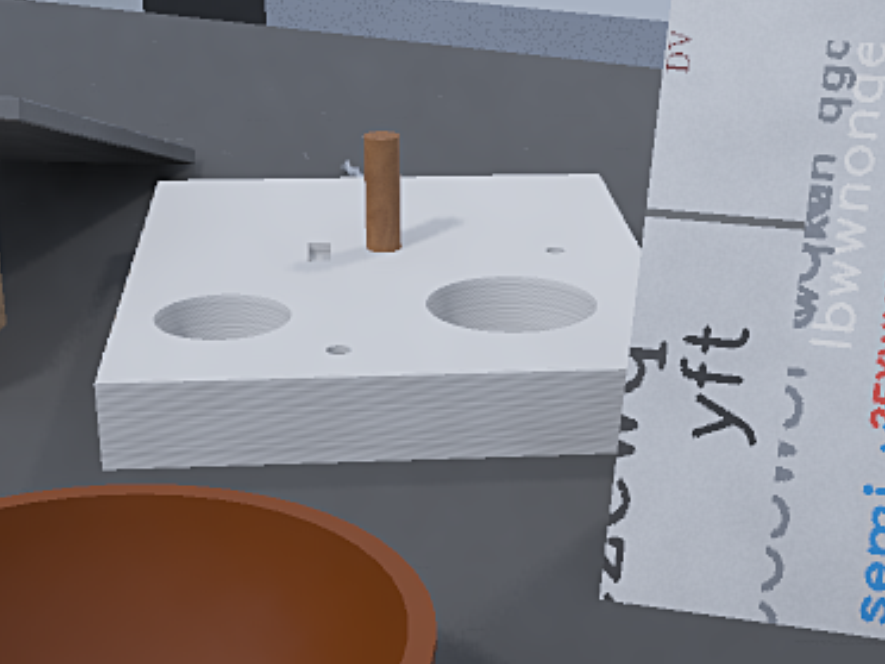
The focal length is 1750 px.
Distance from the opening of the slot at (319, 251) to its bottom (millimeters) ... 3 millimeters
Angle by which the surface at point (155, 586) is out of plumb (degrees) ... 16 degrees
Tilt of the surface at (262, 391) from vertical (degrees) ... 1 degree
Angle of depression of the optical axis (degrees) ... 20 degrees
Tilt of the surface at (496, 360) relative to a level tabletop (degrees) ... 2 degrees
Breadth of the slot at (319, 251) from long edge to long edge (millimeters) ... 5 millimeters
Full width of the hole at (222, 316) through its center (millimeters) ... 30 millimeters
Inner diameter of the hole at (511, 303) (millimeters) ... 39 millimeters
